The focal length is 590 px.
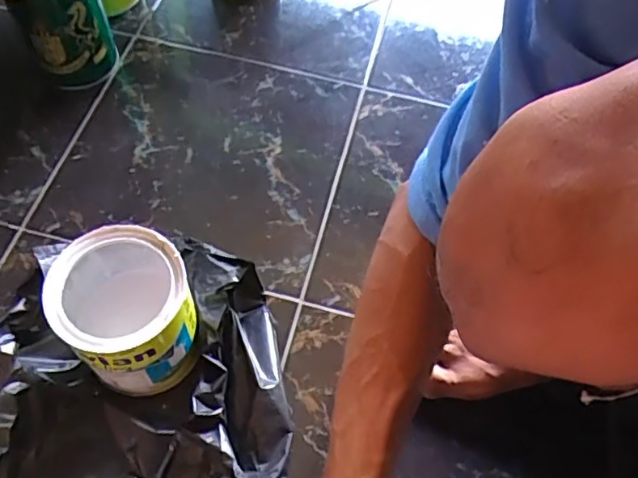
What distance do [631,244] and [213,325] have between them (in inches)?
15.93

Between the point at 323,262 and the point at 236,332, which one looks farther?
the point at 323,262

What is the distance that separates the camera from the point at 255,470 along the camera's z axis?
0.490 metres

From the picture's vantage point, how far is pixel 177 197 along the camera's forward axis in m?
0.631

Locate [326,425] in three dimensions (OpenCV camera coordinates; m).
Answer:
(0.006, 0.165, 0.519)

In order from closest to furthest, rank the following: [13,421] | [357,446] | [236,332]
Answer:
1. [357,446]
2. [13,421]
3. [236,332]

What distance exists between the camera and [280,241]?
613 millimetres

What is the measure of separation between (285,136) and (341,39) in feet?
0.566

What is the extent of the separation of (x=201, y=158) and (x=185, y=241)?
0.401ft

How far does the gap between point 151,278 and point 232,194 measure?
0.136 meters

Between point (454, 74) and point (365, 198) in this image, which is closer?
point (365, 198)

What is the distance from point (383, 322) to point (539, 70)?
0.580 feet

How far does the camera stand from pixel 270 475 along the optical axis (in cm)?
47.8

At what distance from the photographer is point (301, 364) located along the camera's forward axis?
0.551 metres

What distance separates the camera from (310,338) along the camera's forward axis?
0.563 metres

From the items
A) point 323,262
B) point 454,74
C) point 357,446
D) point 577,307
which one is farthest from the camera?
point 454,74

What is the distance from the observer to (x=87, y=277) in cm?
53.1

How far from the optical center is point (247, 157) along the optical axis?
664 mm

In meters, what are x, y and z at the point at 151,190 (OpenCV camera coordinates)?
(-0.184, -0.054, 0.641)

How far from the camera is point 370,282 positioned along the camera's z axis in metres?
0.395

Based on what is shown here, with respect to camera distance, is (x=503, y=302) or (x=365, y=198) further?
(x=365, y=198)

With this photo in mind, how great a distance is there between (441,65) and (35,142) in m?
0.498

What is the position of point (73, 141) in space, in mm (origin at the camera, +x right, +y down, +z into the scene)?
(-278, -110, 658)
